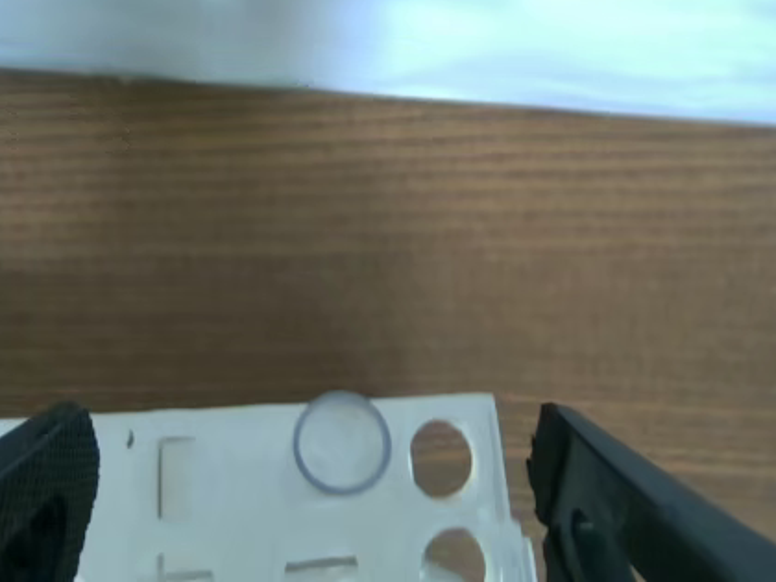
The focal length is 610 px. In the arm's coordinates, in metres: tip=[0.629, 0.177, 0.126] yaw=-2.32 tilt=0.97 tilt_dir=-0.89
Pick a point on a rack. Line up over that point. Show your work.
Rack: at (278, 470)
Spot straight below the gripper: (291, 445)
Offset right in the picture ≈ -0.002 m
Offset up in the picture ≈ -0.005 m
Picture right, in the arm's axes = (cos(yaw), sin(yaw)) = (cos(-2.32), sin(-2.32)) = (-0.681, -0.732)
Picture up, in the arm's axes = (-sin(yaw), cos(yaw)) = (0.732, -0.681)
Move = offset right * picture right + offset up * picture up = -0.002 * (-0.681, -0.732) + (-0.005) * (0.732, -0.681) = (-0.002, 0.005) m
New position = tip + move = (0.629, 0.177) + (-0.002, 0.005) = (0.627, 0.182) m
Distance to move = sqrt((-0.002)^2 + 0.005^2) = 0.005 m
Already lined up (within 0.02 m)? 0.005 < 0.02, so yes
